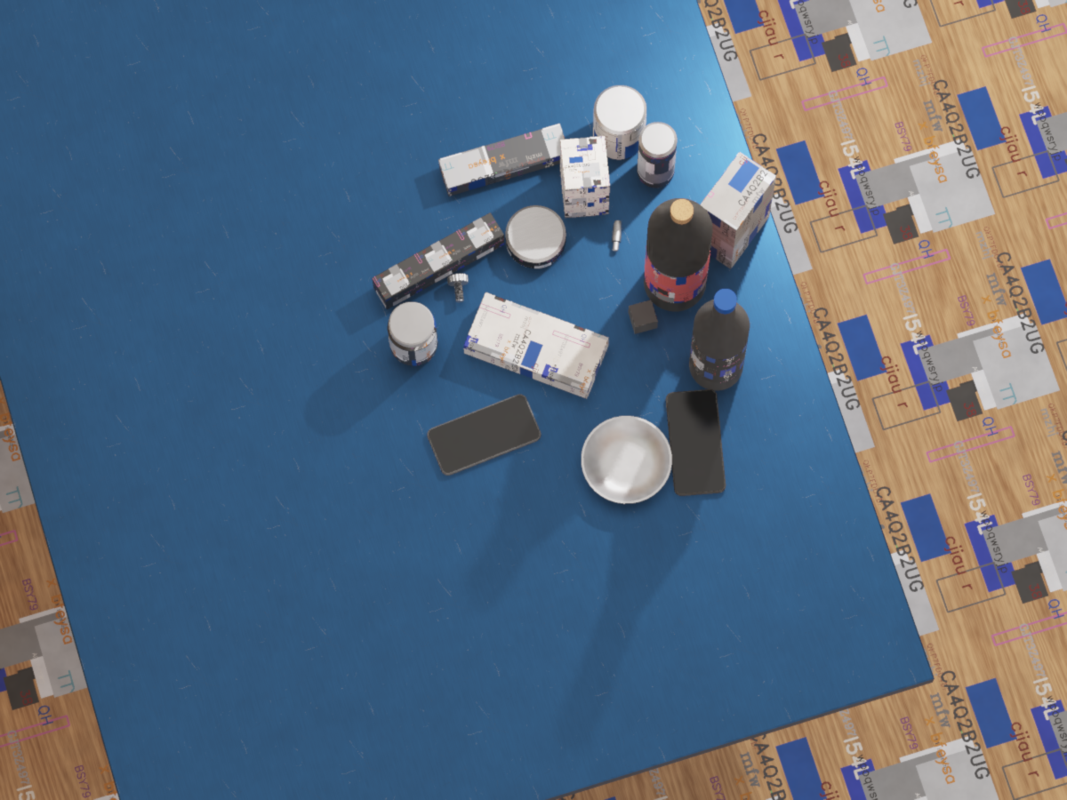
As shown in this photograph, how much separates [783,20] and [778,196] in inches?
11.93

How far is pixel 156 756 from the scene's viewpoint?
4964 millimetres

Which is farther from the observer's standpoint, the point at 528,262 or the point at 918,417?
the point at 918,417

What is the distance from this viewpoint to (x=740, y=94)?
5896mm

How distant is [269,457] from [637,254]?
0.594 metres

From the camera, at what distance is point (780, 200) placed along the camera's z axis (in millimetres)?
5845

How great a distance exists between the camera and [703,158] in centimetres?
519.7

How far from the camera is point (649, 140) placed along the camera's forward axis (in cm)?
506.2

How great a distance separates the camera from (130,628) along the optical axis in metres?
5.013

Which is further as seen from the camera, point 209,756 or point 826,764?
point 826,764

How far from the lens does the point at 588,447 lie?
16.595 ft

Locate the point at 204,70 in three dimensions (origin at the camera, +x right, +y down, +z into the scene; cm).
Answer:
(-47.2, -47.3, 524.0)

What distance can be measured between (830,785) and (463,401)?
94.0cm

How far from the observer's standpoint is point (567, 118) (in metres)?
5.215

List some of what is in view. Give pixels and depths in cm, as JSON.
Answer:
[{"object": "bottle", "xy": [677, 254], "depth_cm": 490.4}, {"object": "bowl", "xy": [626, 460], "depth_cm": 507.0}]

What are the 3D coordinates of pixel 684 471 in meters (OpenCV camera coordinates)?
(0.209, 0.099, 5.061)

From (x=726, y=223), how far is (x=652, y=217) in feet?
0.409
